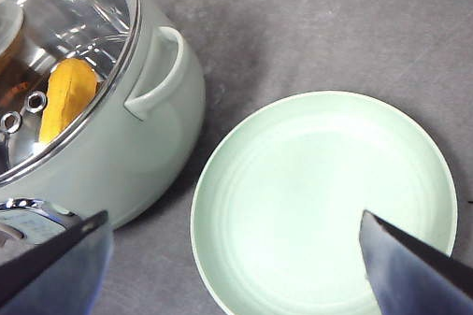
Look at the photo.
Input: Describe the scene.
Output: A pale green pot with a side handle stands at the left, with a yellow item and some metal objects visible inside or through its top. An empty pale green plate lies to its right on a grey surface. Two dark gripper fingers reach in from the lower edges.
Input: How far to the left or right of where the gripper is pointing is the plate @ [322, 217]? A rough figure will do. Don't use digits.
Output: right seven centimetres
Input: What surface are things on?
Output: A plain grey surface
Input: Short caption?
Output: Pale green pot beside an empty plate
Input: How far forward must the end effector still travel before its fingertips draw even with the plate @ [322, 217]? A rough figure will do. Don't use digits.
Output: eighteen centimetres
